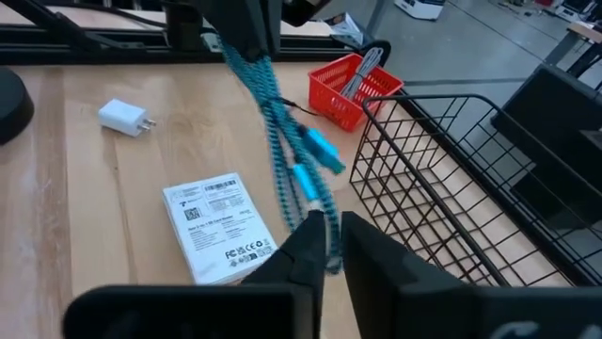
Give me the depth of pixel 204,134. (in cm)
41.3 cm

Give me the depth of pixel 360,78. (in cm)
53.1 cm

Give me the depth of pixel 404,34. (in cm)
331.9 cm

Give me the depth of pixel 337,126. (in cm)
49.9 cm

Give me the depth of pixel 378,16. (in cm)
311.9 cm

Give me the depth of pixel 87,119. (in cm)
37.8 cm

